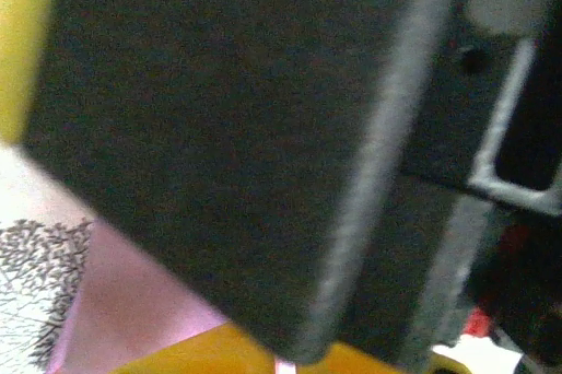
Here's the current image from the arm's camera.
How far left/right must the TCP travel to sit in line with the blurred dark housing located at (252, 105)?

0.4 centimeters left.

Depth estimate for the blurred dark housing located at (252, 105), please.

3.7 centimeters.

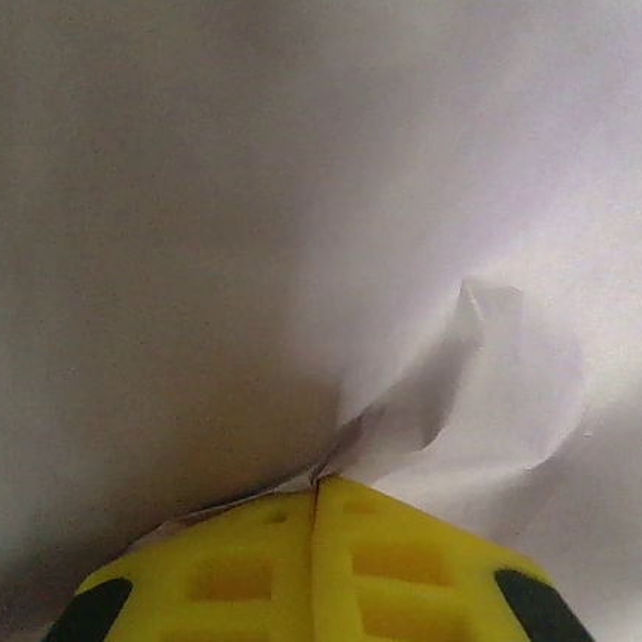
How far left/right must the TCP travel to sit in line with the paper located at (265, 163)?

0.6 centimeters left.

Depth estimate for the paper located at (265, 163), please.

6.5 centimeters.

